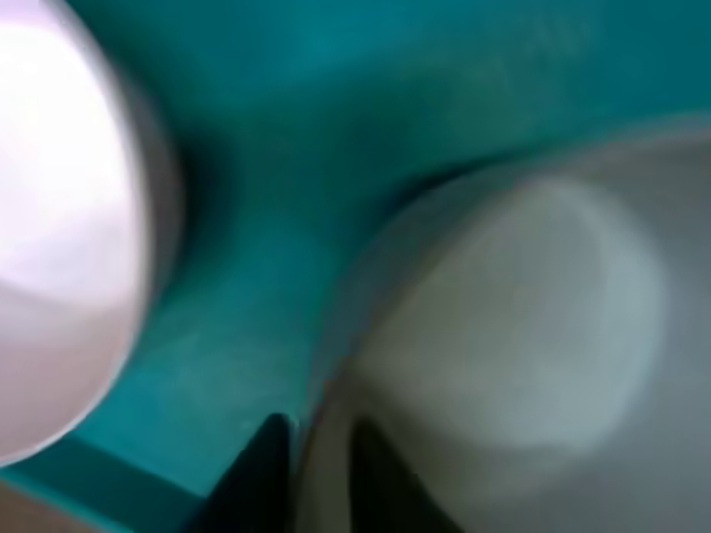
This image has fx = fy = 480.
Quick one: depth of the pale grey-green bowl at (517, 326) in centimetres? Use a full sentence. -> The z-distance from the camera to the pale grey-green bowl at (517, 326) is 13.2 cm.
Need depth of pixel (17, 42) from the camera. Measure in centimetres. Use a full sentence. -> From the lens, pixel (17, 42) is about 12.6 cm away.
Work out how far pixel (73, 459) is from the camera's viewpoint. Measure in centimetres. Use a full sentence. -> Judging by eye, pixel (73, 459) is 15.3 cm from the camera.
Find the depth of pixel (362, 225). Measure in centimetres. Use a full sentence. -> From the lens, pixel (362, 225) is about 13.6 cm away.
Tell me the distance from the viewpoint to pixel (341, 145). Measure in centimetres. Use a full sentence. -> Along the camera's viewing axis, pixel (341, 145) is 13.1 cm out.
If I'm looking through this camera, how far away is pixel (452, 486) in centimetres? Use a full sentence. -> Pixel (452, 486) lies at roughly 13.3 cm from the camera.
